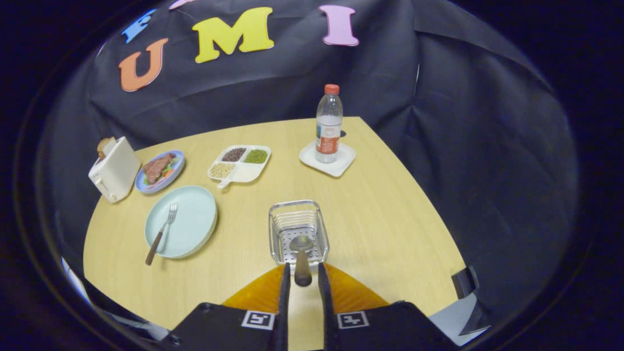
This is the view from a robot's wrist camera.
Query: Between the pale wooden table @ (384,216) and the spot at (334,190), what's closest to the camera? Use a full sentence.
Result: From the camera's viewpoint, the closer of the pale wooden table @ (384,216) and the spot at (334,190) is the pale wooden table @ (384,216).
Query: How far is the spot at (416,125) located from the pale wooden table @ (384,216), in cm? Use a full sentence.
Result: Between the spot at (416,125) and the pale wooden table @ (384,216), the distance is 72 centimeters.
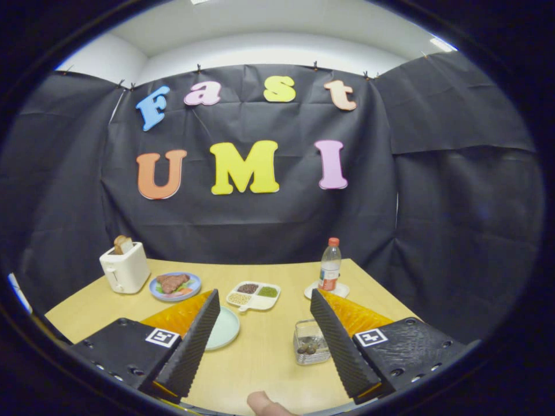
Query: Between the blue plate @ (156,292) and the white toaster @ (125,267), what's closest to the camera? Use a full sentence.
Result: From the camera's viewpoint, the closer of the blue plate @ (156,292) and the white toaster @ (125,267) is the white toaster.
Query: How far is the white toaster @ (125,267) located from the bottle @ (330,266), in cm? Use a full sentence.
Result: Between the white toaster @ (125,267) and the bottle @ (330,266), the distance is 66 centimeters.
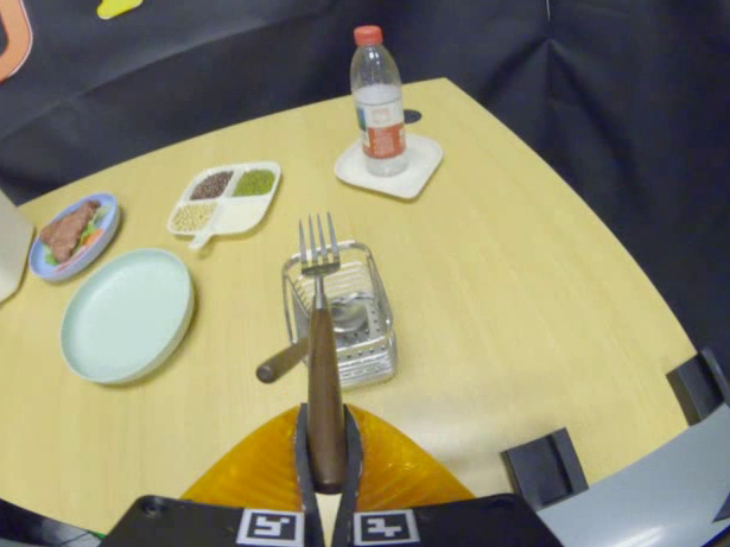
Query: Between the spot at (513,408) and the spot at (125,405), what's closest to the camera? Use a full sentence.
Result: From the camera's viewpoint, the closer of the spot at (513,408) and the spot at (125,405) is the spot at (513,408).
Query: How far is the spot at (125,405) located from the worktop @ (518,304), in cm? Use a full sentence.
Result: Between the spot at (125,405) and the worktop @ (518,304), the distance is 42 centimeters.
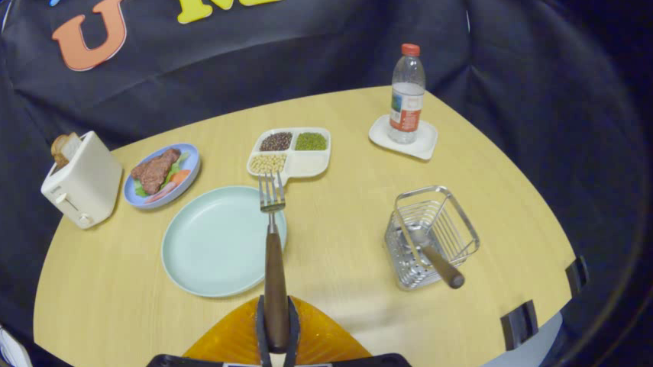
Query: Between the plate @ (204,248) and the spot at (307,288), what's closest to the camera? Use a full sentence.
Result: From the camera's viewpoint, the closer of the plate @ (204,248) and the spot at (307,288) is the spot at (307,288).
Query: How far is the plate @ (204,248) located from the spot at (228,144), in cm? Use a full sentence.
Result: Between the plate @ (204,248) and the spot at (228,144), the distance is 32 centimeters.
